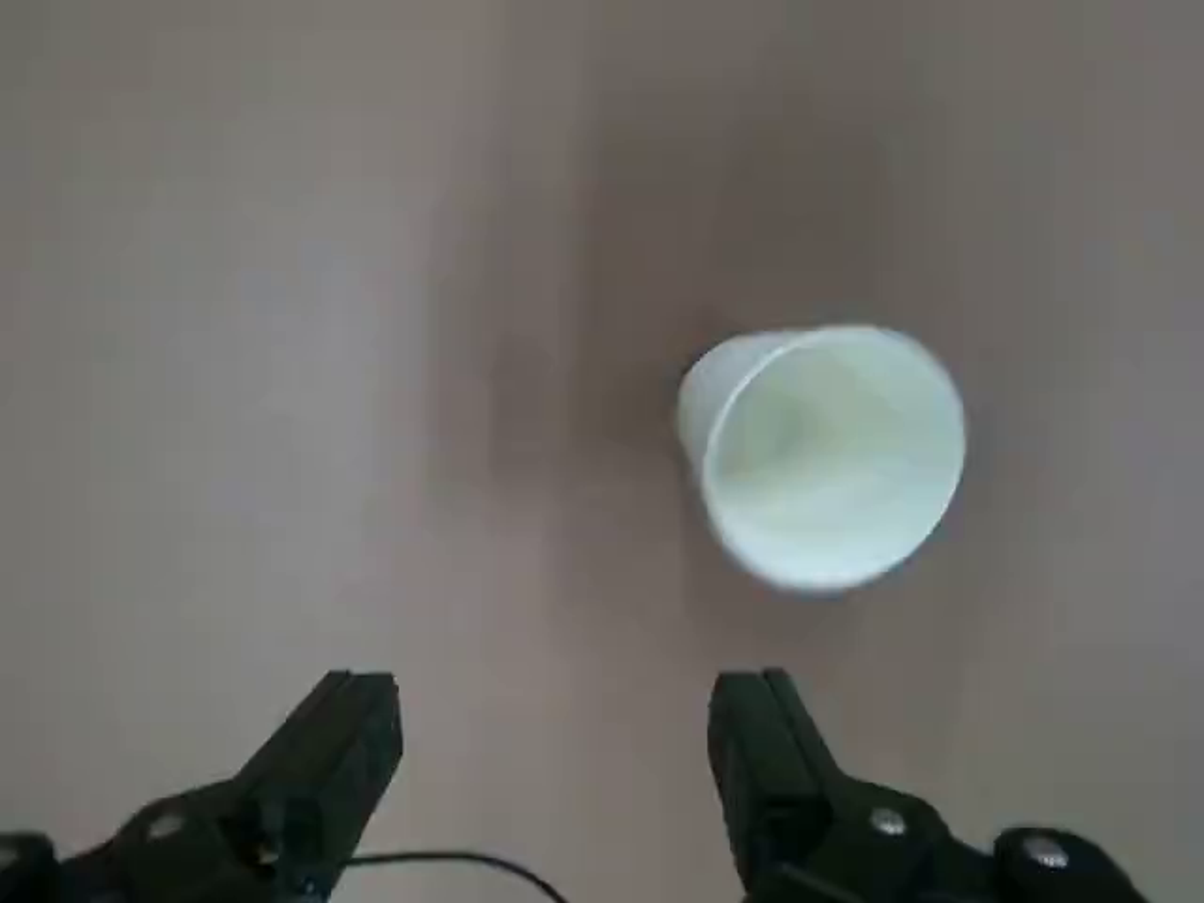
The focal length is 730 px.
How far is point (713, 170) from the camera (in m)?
0.259
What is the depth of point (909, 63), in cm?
25.9
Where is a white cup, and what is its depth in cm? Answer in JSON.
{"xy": [821, 433], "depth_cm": 27.6}
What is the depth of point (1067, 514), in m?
0.316
